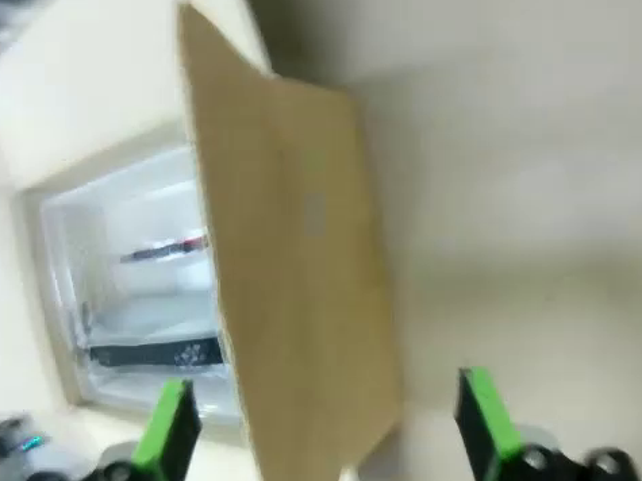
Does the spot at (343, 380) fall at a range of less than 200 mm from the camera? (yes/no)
No

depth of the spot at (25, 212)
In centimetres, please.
45.2 cm

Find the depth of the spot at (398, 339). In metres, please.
0.366 m

